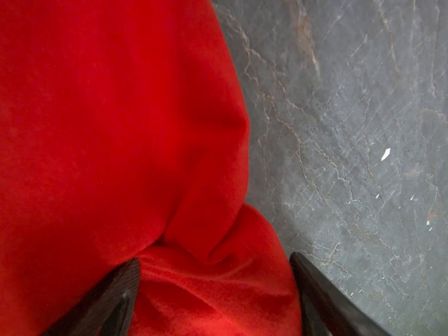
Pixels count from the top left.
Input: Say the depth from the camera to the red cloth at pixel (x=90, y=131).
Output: 7.2 cm
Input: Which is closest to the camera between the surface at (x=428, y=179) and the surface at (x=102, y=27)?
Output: the surface at (x=102, y=27)
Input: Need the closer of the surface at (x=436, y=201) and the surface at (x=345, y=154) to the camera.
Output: the surface at (x=345, y=154)
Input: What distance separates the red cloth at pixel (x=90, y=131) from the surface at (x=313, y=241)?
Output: 15.7 cm
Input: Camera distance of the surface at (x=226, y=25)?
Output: 8.1 cm
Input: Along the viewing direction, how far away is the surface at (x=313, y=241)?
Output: 14.9 cm
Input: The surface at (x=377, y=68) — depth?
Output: 12.3 cm
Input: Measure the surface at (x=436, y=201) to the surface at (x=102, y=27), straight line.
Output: 31.0 cm
